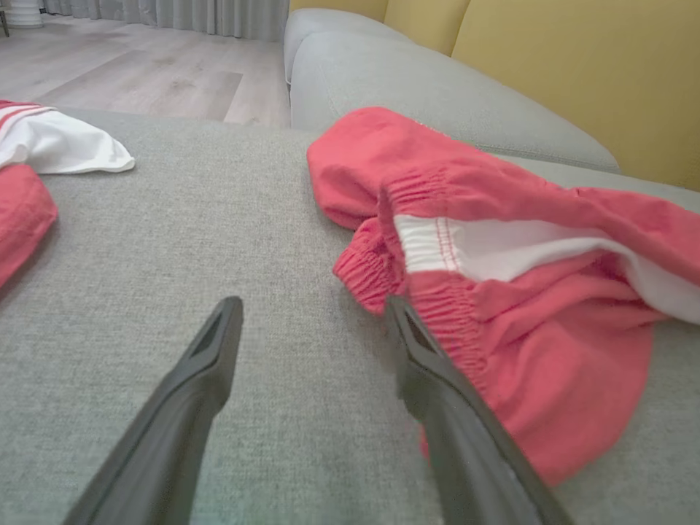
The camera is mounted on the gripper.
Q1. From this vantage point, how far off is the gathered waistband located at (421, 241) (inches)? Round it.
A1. roughly 5 inches

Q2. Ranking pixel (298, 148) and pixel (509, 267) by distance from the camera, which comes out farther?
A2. pixel (298, 148)

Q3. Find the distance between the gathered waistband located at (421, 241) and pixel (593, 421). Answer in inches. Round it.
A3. roughly 3 inches

